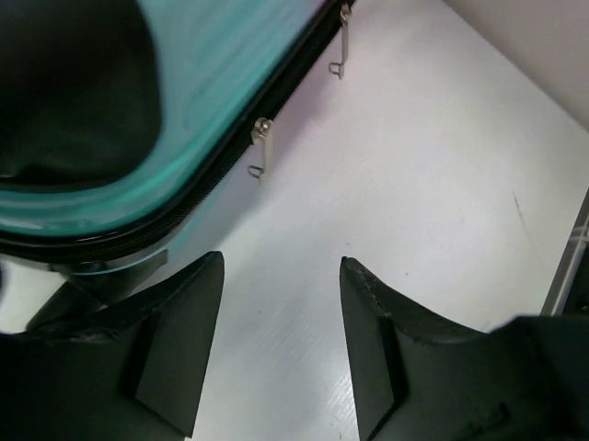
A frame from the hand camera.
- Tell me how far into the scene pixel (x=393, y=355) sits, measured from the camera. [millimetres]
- roughly 69 millimetres
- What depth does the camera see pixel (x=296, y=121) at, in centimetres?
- roughly 36 centimetres
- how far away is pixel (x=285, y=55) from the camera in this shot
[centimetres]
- roughly 20 centimetres
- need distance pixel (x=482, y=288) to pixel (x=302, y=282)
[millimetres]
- roughly 187 millimetres
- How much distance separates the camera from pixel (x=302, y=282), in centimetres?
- roughly 30 centimetres
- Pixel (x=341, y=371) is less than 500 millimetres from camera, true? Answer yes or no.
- yes
